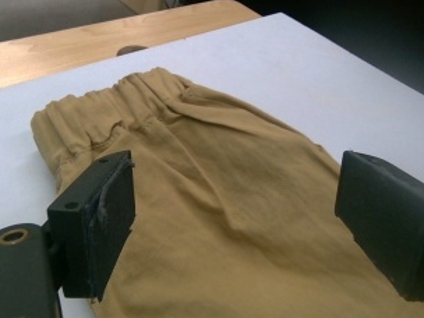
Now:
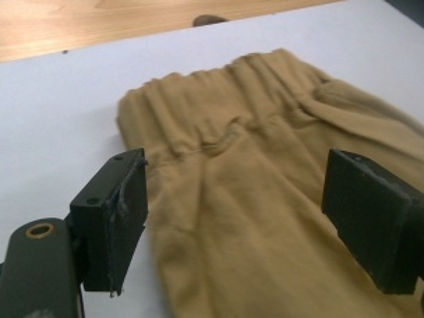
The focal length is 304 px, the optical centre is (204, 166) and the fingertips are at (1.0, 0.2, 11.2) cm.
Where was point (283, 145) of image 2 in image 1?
[160, 138]
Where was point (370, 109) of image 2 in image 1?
[222, 103]
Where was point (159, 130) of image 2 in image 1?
[59, 138]
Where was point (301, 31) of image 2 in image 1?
[209, 50]
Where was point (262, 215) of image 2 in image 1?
[145, 191]
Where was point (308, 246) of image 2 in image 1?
[187, 212]
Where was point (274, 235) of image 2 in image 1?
[157, 205]
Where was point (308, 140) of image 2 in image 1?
[179, 132]
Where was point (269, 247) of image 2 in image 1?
[155, 216]
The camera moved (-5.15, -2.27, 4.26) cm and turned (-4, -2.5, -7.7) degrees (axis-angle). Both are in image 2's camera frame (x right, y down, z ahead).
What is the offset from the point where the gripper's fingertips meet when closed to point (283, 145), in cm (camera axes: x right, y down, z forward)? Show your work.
Match in image 1: (160, 138)
Lens distortion: small
Without the rotation = (160, 138) rotated by (4, 2.5, 7.7) degrees = (179, 112)
Shift in x = 179 - 283 = -104 px
Pixels from centre = 179 - 204 = -25 px
Depth = (focal length · move right - pixels from centre · move ahead) / shift = (304 · (-5.15) - (-25) · 4.26) / (-104) = (-1565.6 - (-106.5)) / (-104) = -1459.1 / (-104) = 14.0 cm
Right of the camera = (x - centre x) · depth / focal length = (283 - 204) · 14.0 / 304 = 3.6 cm
Down from the camera = (y - centre y) · depth / focal length = (145 - 166) · 14.0 / 304 = -1.0 cm
Offset = (right, down, depth) - fingertips = (3.6, -1.0, 14.0) - (1.0, 0.2, 11.2) = (2.6, -1.2, 2.8) cm
Is that point where the fingertips would close? no
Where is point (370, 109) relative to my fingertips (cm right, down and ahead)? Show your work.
Match in image 1: (222, 103)
Lens distortion: small
Without the rotation = (222, 103) rotated by (4, 2.5, 7.7) degrees = (246, 84)
Shift in x = 246 - 370 = -124 px
Pixels from centre = 246 - 204 = 42 px
Depth = (focal length · move right - pixels from centre · move ahead) / shift = (304 · (-5.15) - 42 · 4.26) / (-124) = (-1565.6 - 178.92) / (-124) = -1744.52 / (-124) = 14.1 cm
Right of the camera = (x - centre x) · depth / focal length = (370 - 204) · 14.1 / 304 = 7.7 cm
Down from the camera = (y - centre y) · depth / focal length = (109 - 166) · 14.1 / 304 = -2.6 cm
Offset = (right, down, depth) - fingertips = (7.7, -2.6, 14.1) - (1.0, 0.2, 11.2) = (6.7, -2.8, 2.9) cm
Is that point where the fingertips would close? no
